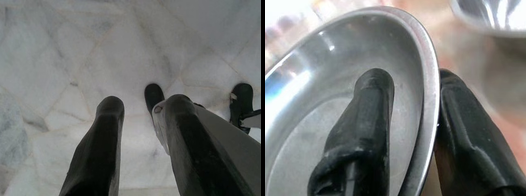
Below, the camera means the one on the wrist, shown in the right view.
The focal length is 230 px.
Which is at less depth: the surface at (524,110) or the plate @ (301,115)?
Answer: the surface at (524,110)
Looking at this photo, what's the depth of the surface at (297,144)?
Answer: 0.179 m
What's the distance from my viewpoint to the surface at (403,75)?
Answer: 0.141 m
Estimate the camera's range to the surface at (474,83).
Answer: 0.134 m
